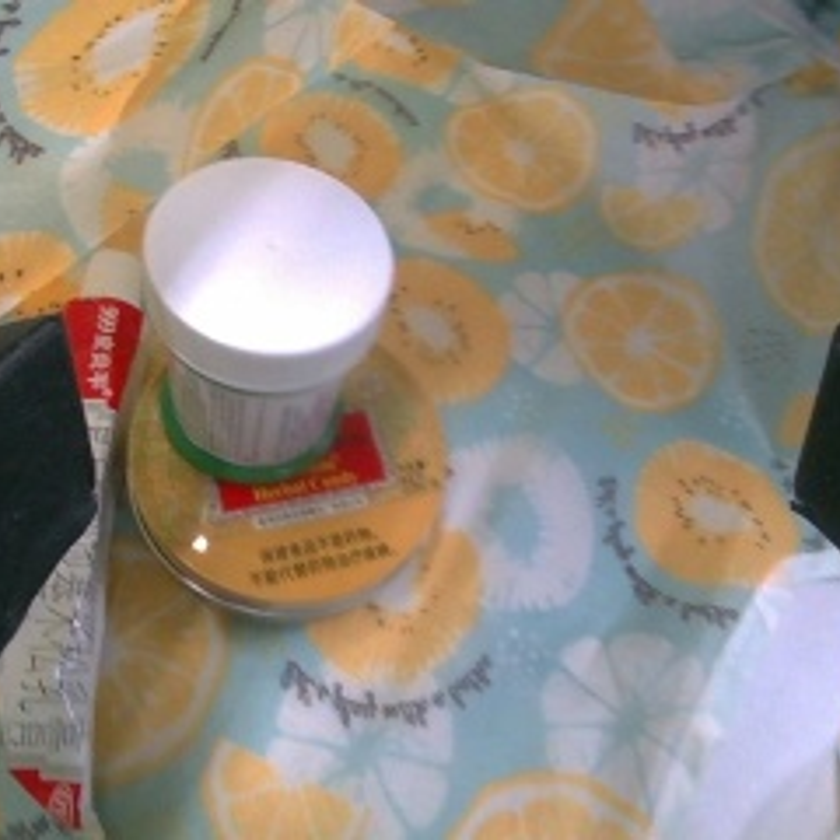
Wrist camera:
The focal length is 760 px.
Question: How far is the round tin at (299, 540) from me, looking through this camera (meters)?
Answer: Roughly 0.158 m from the viewpoint.

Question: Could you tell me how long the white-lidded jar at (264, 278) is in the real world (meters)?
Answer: Estimated 0.060 m.

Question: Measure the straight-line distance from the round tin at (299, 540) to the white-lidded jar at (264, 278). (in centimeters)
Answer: I'd say 6.0 cm.

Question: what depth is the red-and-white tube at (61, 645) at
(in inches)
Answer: It's 6.0 in away.

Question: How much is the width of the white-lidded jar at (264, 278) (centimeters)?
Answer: 3.8 cm wide.

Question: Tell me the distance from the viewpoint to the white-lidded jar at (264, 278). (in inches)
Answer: That's 4.8 in.

